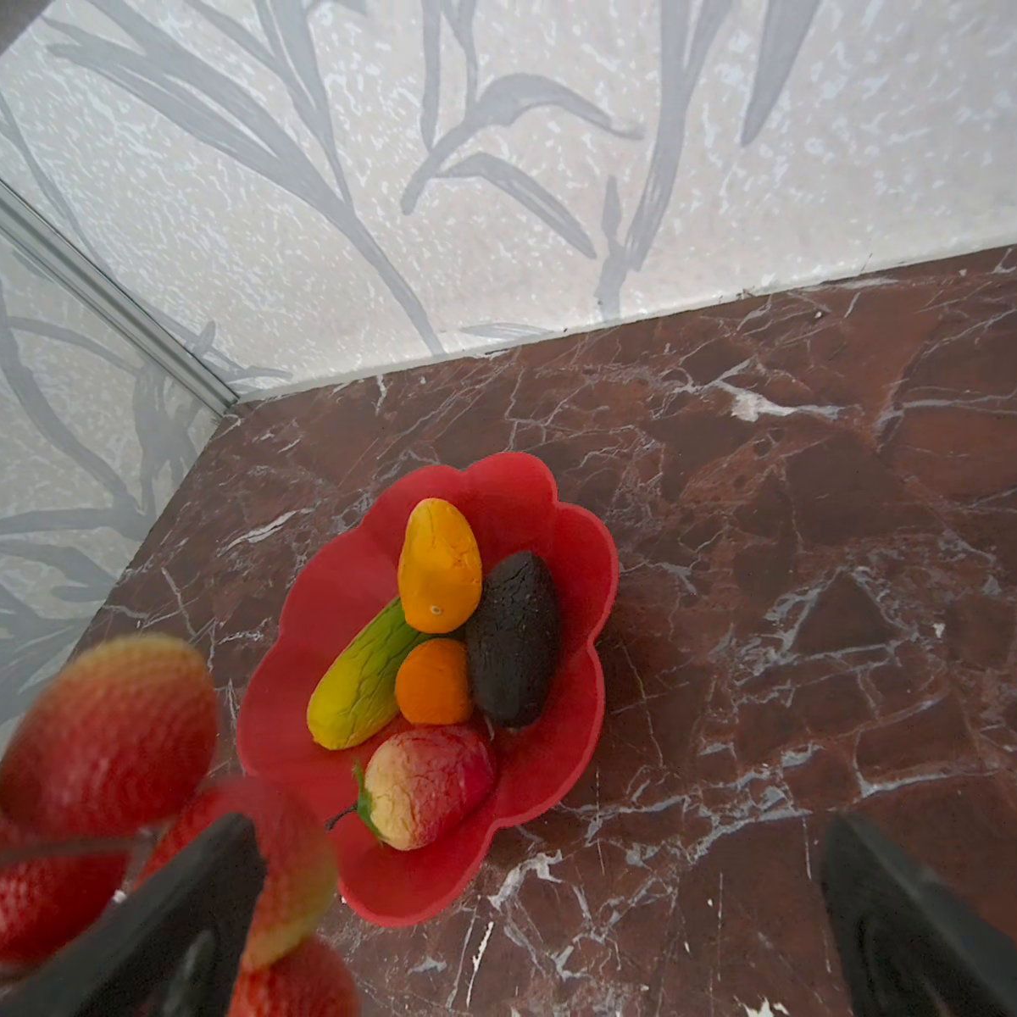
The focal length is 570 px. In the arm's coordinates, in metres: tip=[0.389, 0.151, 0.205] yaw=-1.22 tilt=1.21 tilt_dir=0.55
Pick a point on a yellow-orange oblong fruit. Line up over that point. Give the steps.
Yellow-orange oblong fruit: pixel (438, 569)
Spot straight below the gripper: (750, 947)
Error right in the image ~ -0.109 m
Error up in the image ~ 0.153 m
Image right, in the arm's axes = (cos(yaw), sin(yaw)) = (cos(-1.22), sin(-1.22)) = (0.344, -0.939)
Image up, in the arm's axes = (-sin(yaw), cos(yaw)) = (0.939, 0.344)
Move = error right * image right + error up * image up = -0.109 * (0.344, -0.939) + 0.153 * (0.939, 0.344) = (0.106, 0.155) m
Goal = tip + move = (0.389, 0.151) + (0.106, 0.155) = (0.495, 0.306) m
Length of the move = sqrt(0.106**2 + 0.155**2) = 0.188 m
Lined up to begin with (within 0.02 m)? 0.188 >= 0.02, so no
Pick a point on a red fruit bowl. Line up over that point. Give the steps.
Red fruit bowl: pixel (398, 887)
Spot straight below the gripper: (750, 947)
Error right in the image ~ -0.147 m
Error up in the image ~ 0.025 m
Image right, in the arm's axes = (cos(yaw), sin(yaw)) = (cos(-1.22), sin(-1.22)) = (0.344, -0.939)
Image up, in the arm's axes = (-sin(yaw), cos(yaw)) = (0.939, 0.344)
Move = error right * image right + error up * image up = -0.147 * (0.344, -0.939) + 0.025 * (0.939, 0.344) = (-0.027, 0.147) m
Goal = tip + move = (0.389, 0.151) + (-0.027, 0.147) = (0.362, 0.298) m
Length of the move = sqrt((-0.027)**2 + 0.147**2) = 0.149 m
Lined up to begin with (within 0.02 m)? 0.149 >= 0.02, so no
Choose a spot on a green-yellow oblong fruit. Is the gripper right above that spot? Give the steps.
Green-yellow oblong fruit: pixel (353, 701)
Spot straight below the gripper: (750, 947)
Error right in the image ~ -0.190 m
Error up in the image ~ 0.115 m
Image right, in the arm's axes = (cos(yaw), sin(yaw)) = (cos(-1.22), sin(-1.22)) = (0.344, -0.939)
Image up, in the arm's axes = (-sin(yaw), cos(yaw)) = (0.939, 0.344)
Move = error right * image right + error up * image up = -0.190 * (0.344, -0.939) + 0.115 * (0.939, 0.344) = (0.043, 0.218) m
Goal = tip + move = (0.389, 0.151) + (0.043, 0.218) = (0.432, 0.369) m
Length of the move = sqrt(0.043**2 + 0.218**2) = 0.222 m
Lined up (within 0.02 m)? 0.222 >= 0.02, so no
